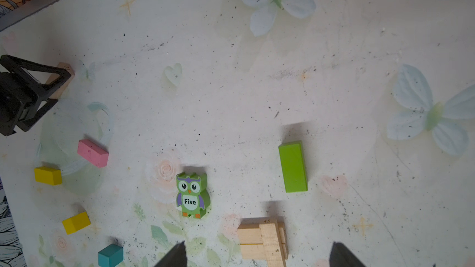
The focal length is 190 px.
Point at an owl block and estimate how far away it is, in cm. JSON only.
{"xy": [192, 196], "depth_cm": 30.6}
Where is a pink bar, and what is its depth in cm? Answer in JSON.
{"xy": [93, 153], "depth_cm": 35.9}
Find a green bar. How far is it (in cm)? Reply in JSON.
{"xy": [290, 150], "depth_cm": 24.0}
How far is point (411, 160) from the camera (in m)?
0.23
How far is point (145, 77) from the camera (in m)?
0.32
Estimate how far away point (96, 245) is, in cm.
42.0
